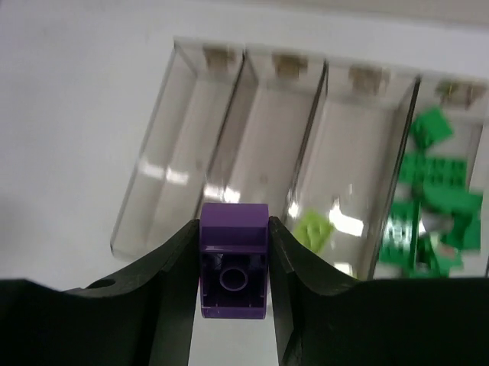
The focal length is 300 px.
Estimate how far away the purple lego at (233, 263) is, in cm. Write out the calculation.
Actual span ≈ 5.4 cm
Endpoints: (233, 203), (233, 318)
Span in pixels = 318 - 203 = 115 px
Distance = focal length · actual span / span in pixels = 300 · 5.4 / 115 = 14.1 cm
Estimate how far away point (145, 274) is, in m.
0.08
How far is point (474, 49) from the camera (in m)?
0.30
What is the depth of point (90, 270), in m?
0.36
